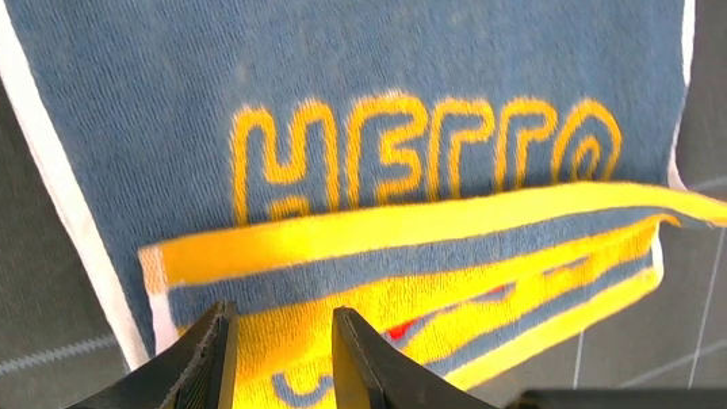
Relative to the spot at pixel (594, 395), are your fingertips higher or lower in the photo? higher
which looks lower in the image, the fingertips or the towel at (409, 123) the fingertips
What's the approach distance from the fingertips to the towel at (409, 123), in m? 0.066 m
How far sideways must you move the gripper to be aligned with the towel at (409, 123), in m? right 0.042 m
